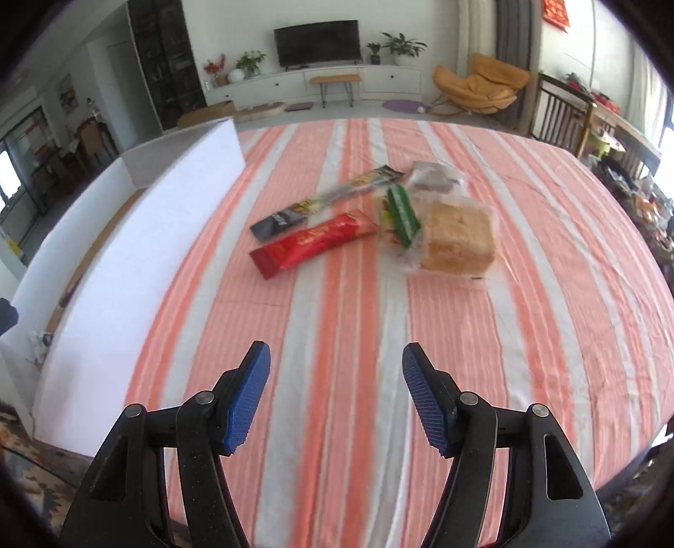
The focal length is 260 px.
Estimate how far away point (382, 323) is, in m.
0.20
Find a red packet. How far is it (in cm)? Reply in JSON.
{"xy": [279, 256], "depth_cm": 21.8}
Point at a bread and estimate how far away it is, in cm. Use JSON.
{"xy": [459, 242], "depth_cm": 18.5}
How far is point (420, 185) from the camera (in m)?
0.29
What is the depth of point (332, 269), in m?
0.24
